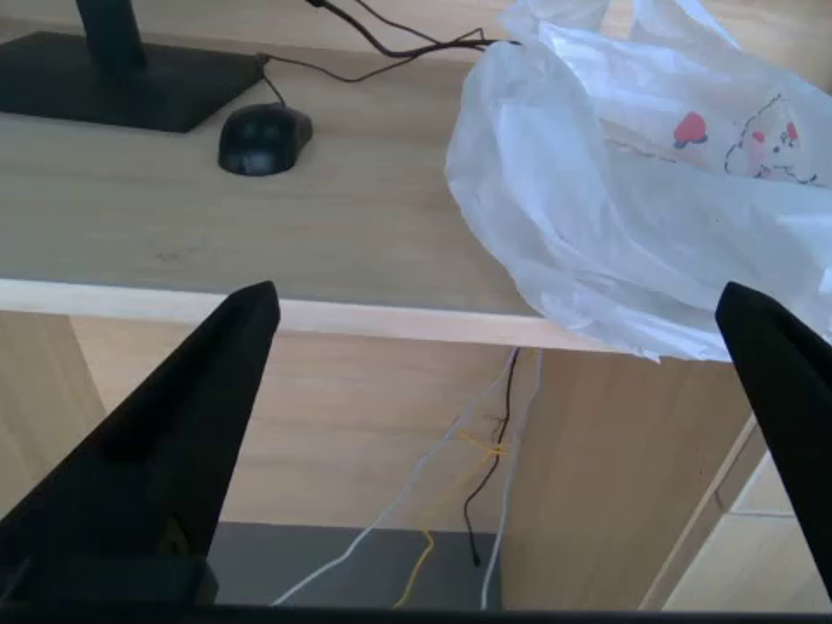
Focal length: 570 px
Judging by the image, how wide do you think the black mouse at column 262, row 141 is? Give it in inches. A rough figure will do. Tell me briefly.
Roughly 2 inches.
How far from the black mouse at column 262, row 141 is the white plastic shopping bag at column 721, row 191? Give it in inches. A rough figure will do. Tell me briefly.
Estimated: 11 inches.
